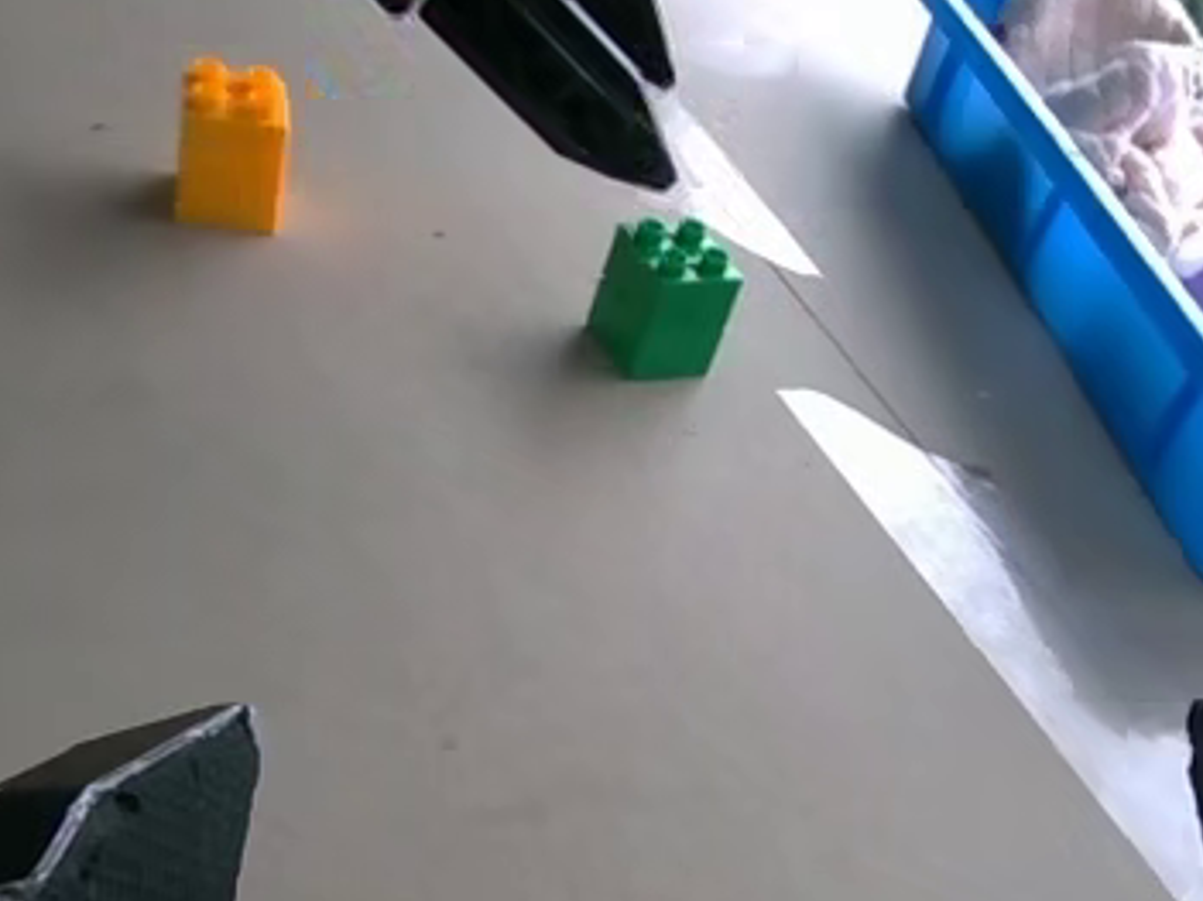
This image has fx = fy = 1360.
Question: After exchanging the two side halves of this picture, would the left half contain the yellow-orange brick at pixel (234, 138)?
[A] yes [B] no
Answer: [B] no

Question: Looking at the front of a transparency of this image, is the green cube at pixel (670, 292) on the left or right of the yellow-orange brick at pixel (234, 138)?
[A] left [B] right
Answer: [B] right

